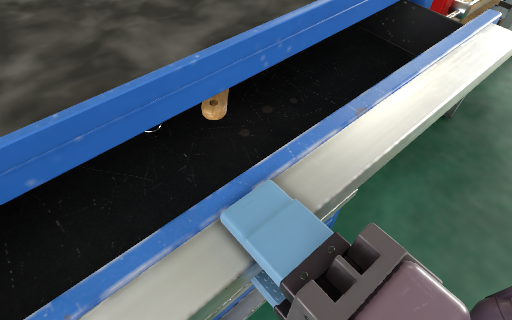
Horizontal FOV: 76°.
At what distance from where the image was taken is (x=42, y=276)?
24.3cm

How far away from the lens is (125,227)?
0.885ft

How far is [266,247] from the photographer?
16.7cm

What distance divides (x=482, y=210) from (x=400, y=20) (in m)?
1.166

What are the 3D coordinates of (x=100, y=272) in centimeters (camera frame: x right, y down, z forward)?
(-8.0, 5.8, 16.8)

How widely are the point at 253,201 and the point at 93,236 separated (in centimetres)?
15.6

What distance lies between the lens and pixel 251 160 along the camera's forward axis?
31.7 cm

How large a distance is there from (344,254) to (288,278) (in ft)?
0.107

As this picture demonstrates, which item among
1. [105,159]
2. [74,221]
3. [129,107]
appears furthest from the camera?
[105,159]

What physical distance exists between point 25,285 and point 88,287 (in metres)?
0.117

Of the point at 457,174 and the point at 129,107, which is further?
the point at 457,174

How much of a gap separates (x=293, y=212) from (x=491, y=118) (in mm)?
1847

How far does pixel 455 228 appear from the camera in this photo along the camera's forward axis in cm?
122.8

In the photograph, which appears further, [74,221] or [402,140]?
[74,221]

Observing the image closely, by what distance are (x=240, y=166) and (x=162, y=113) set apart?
10.6cm

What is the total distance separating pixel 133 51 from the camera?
0.790 ft

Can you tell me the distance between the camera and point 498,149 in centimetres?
148.4

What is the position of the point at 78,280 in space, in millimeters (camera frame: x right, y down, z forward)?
(-131, 89, 242)

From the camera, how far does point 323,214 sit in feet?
0.703

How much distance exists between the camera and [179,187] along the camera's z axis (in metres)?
0.296

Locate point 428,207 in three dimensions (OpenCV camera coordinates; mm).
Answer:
(677, 187, 1283)

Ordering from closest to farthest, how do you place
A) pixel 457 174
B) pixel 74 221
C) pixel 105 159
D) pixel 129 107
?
pixel 129 107
pixel 74 221
pixel 105 159
pixel 457 174

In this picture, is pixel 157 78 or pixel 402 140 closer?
pixel 157 78
